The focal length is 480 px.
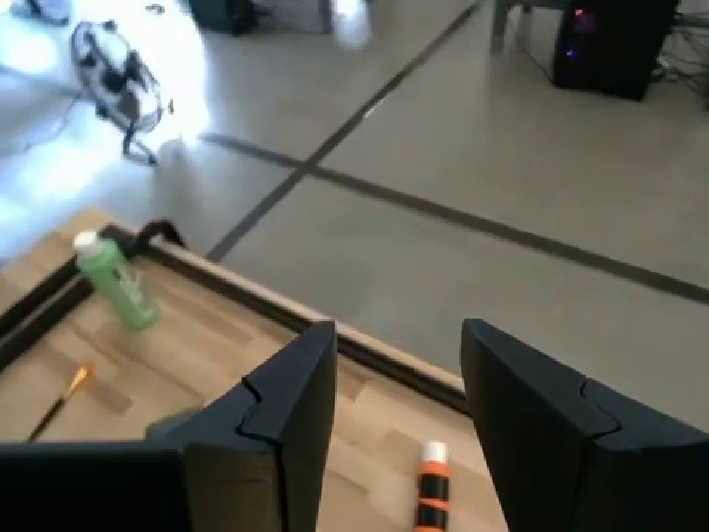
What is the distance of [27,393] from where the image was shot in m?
0.641

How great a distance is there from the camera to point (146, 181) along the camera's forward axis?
239.0 centimetres

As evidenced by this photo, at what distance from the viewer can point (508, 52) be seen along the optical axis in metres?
2.873

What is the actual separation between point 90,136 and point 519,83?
2.423 m

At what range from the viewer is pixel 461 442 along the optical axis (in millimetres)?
542

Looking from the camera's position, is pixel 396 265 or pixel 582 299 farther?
pixel 396 265

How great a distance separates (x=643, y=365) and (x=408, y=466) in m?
1.274

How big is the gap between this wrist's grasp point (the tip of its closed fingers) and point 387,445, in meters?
0.478

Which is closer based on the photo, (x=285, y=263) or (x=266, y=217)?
(x=285, y=263)

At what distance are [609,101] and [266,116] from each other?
182.4 cm

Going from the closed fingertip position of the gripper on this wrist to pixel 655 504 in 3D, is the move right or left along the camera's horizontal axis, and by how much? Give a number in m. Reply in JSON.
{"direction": "right", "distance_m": 0.019}

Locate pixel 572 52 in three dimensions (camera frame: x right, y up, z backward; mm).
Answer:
(1115, 1093, -2413)

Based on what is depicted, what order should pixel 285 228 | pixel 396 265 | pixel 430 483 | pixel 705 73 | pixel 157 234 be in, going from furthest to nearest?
1. pixel 705 73
2. pixel 285 228
3. pixel 396 265
4. pixel 157 234
5. pixel 430 483

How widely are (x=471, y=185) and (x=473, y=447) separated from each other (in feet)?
5.661

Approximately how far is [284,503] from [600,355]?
1679 millimetres

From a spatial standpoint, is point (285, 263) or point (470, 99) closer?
point (285, 263)

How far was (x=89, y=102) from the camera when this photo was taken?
298.6cm

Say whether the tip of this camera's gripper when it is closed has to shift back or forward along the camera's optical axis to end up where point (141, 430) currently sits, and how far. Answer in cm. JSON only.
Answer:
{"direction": "forward", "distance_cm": 48.2}

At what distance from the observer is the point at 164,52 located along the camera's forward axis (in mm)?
3365

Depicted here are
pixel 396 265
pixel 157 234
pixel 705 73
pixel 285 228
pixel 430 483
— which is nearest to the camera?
pixel 430 483

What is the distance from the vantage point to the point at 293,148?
243.6cm

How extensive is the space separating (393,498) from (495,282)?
1344mm

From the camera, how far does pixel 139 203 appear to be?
2.277m

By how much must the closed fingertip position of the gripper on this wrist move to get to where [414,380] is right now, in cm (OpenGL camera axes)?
(6.0, -12.2, -47.8)

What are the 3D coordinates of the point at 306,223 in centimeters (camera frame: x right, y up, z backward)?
(-20.4, 18.0, -205.5)

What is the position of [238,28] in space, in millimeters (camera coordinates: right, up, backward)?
(-812, 1661, -3353)

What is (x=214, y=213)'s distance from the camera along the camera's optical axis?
7.131 ft
